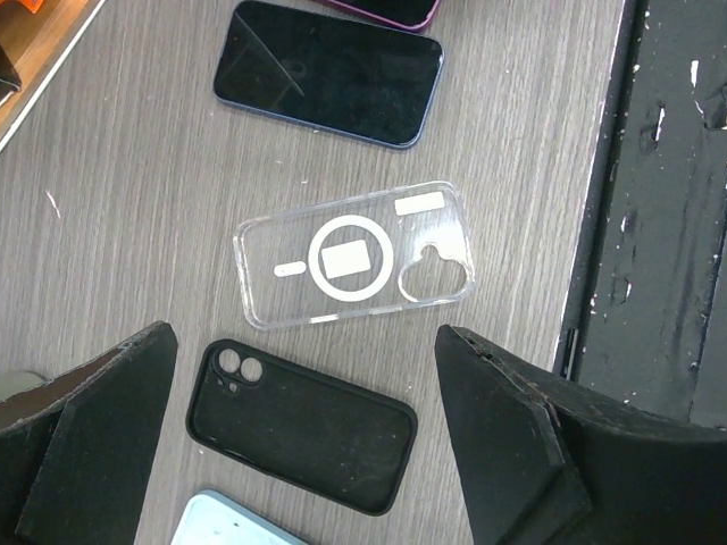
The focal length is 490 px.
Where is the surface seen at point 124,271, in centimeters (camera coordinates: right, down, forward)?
(-17.8, 0.0, 35.1)

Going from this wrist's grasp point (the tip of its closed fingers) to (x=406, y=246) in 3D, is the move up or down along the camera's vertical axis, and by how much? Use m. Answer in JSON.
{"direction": "up", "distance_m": 0.035}

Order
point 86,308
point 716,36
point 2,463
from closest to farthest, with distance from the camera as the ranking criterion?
1. point 2,463
2. point 716,36
3. point 86,308

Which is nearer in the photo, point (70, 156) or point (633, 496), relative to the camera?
point (633, 496)

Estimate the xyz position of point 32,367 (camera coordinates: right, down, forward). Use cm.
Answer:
(-26.2, 7.5, 36.4)

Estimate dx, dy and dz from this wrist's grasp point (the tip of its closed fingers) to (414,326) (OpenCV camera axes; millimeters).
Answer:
(47, 16, 170)

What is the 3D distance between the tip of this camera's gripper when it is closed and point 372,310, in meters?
0.169

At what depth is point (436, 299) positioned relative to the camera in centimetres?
30.9

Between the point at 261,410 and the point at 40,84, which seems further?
the point at 40,84

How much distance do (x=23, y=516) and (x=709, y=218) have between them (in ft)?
1.106

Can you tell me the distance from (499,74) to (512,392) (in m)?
0.264

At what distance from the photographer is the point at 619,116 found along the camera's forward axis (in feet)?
0.986

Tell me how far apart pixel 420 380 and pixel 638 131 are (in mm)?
196

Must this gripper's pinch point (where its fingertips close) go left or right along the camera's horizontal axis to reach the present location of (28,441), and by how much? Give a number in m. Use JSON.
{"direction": "left", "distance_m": 0.033}

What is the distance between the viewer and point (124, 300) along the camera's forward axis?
35.1cm

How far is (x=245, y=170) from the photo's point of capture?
0.336 meters

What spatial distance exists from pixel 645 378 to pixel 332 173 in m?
0.225

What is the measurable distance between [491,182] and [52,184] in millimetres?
324

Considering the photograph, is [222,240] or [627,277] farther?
[222,240]

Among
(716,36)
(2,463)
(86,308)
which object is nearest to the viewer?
(2,463)

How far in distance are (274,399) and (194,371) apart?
6.3cm

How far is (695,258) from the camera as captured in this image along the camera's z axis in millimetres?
292

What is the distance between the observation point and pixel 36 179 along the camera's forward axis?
0.363 meters

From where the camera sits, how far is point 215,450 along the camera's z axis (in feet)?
1.080

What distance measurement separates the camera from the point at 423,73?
310mm

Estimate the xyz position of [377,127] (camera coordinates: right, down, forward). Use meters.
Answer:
(0.008, -0.092, 0.315)

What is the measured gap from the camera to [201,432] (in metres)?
0.338
